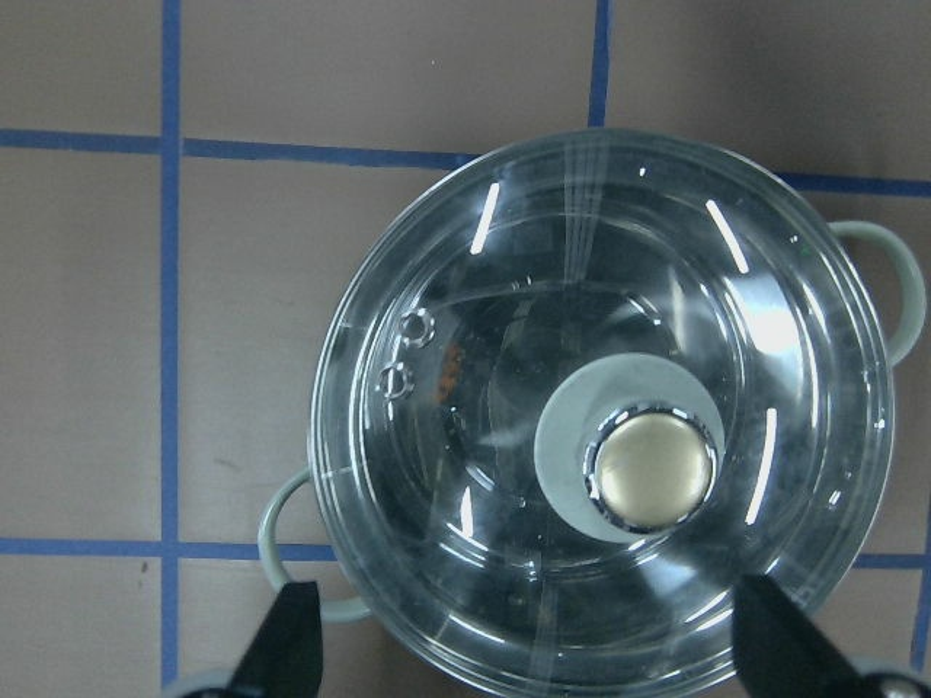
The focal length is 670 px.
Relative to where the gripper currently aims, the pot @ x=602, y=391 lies 1.4 inches to the right and 1.3 inches up.
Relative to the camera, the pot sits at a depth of 9.5 inches.
